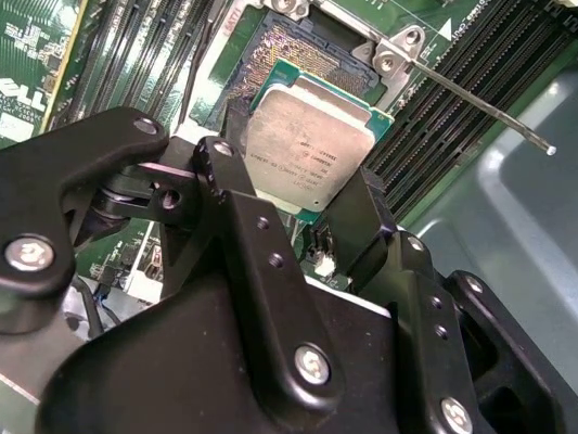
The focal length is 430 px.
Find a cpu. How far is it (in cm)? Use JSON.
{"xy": [311, 153], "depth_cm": 14.9}
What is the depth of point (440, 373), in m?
0.08
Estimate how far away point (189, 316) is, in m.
0.07
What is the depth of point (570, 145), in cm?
16.3
